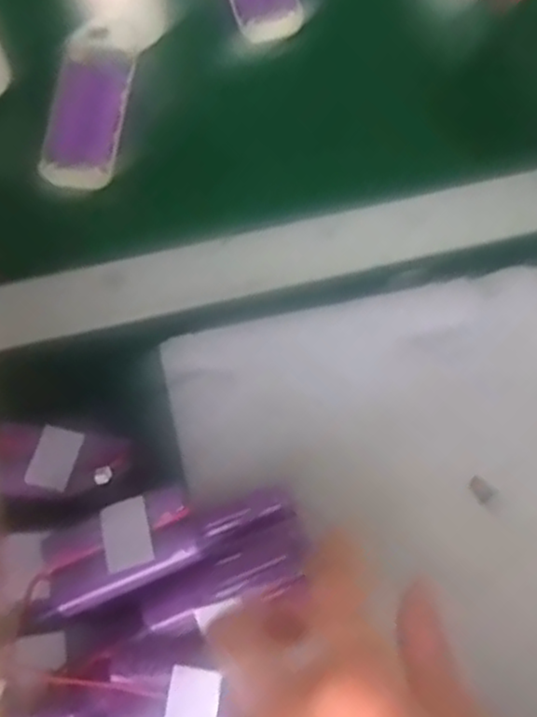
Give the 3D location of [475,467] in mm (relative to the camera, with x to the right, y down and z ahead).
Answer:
(101, 54, 351)

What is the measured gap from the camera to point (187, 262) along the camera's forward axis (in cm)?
41.8

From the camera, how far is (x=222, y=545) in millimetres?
305

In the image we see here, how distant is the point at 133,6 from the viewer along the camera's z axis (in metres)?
0.464

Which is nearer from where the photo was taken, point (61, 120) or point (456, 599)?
point (456, 599)

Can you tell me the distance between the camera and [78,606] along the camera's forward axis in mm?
296

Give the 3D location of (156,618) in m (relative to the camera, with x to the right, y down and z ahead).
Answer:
(-0.047, 0.108, 0.292)

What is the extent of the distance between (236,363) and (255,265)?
0.234ft

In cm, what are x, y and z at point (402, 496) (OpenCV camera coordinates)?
(6.3, 6.6, 33.9)

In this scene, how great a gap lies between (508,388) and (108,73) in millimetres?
299

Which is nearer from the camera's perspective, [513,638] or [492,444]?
[513,638]

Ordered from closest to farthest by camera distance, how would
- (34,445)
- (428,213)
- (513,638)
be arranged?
(513,638) < (34,445) < (428,213)

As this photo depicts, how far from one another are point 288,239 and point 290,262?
0.014 m

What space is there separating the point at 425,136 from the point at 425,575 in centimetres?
38.1

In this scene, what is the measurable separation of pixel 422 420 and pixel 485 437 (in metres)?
0.032

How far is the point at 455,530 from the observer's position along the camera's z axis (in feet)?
1.097

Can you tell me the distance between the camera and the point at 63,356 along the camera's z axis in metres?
0.378

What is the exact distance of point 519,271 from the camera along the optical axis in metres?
0.398

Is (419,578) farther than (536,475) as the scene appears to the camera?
No

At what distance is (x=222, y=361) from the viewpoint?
0.371 m

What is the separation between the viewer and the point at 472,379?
1.219 ft

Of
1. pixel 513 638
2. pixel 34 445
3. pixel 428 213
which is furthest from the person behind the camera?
pixel 428 213

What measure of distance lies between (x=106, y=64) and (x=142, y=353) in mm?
192
